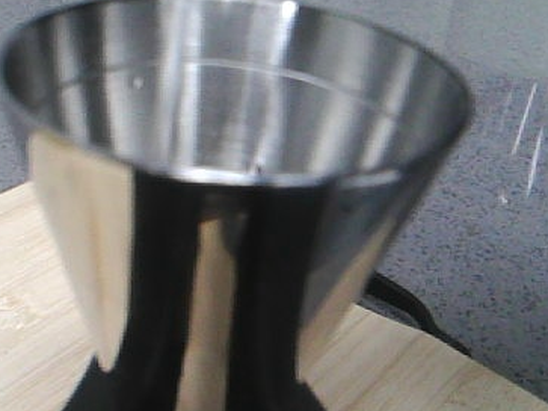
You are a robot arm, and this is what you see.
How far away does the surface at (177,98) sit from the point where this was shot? Somewhere near 0.107 m.
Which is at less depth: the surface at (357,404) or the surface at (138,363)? The surface at (138,363) is closest.
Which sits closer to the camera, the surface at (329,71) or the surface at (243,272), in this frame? That's the surface at (243,272).
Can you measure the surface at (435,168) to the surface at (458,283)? I get 0.268 m.
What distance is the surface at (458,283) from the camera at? Somewhere near 0.336 m.
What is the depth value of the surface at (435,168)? Around 0.078 m.
